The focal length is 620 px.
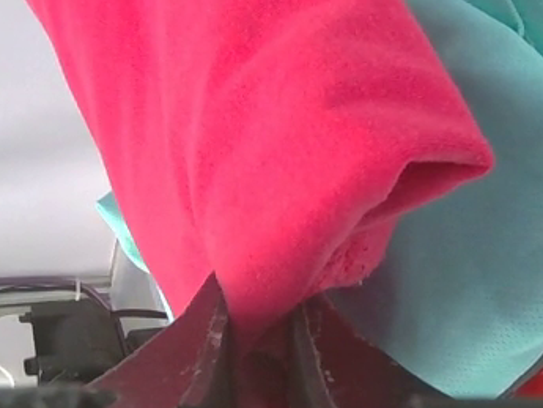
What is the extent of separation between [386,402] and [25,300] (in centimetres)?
82.9

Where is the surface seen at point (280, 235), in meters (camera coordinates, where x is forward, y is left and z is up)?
(0.108, -0.002, -0.006)

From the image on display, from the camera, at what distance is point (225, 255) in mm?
116

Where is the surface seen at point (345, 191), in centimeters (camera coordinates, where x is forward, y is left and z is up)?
(10.1, -1.2, 0.2)

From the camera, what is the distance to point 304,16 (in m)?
0.115

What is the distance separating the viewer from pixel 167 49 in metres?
0.142

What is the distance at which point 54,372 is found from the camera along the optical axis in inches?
17.44

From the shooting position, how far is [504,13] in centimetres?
15.2

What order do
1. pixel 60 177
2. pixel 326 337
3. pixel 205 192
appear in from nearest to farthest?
pixel 326 337 < pixel 205 192 < pixel 60 177

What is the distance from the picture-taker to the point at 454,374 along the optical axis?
155 millimetres

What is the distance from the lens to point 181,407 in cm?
6.7

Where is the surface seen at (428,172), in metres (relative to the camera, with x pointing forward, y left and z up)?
(0.114, -0.029, 0.006)

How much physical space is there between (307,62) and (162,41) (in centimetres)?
5.0

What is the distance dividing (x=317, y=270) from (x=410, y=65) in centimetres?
4.0

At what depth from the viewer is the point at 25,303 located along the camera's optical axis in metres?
0.816

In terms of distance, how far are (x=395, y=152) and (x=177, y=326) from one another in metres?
0.046

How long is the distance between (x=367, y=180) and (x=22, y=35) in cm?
59.3

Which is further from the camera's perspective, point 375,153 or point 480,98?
point 480,98

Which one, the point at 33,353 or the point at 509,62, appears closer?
the point at 509,62

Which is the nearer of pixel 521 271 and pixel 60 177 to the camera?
pixel 521 271

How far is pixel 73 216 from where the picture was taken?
2.592 ft

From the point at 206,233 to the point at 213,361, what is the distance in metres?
0.039

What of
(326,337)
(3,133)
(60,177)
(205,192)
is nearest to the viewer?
(326,337)
